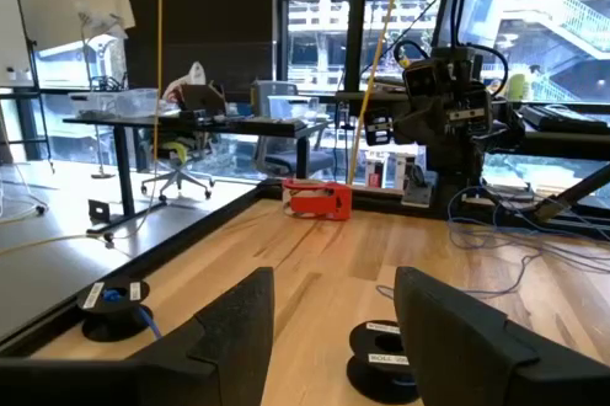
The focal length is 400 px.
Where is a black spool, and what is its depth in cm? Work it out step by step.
Position in the image: (378, 372)
Edges: (363, 322), (389, 403)
Size in the image = √((389 - 363)² + (403 - 322)²) = 85 px
Actual size ≈ 7.0 cm
Distance from the camera = focal length × actual size / size in the image = 400 × 7.0 / 85 = 32.9 cm
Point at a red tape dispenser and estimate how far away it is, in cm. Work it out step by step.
Position in the image: (317, 199)
Edges: (283, 197), (351, 201)
Size in the image = √((351 - 283)² + (201 - 197)²) = 68 px
Actual size ≈ 12.1 cm
Distance from the camera = focal length × actual size / size in the image = 400 × 12.1 / 68 = 71.2 cm
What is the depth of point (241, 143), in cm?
372.6
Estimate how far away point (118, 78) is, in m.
3.95
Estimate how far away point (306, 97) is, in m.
2.41
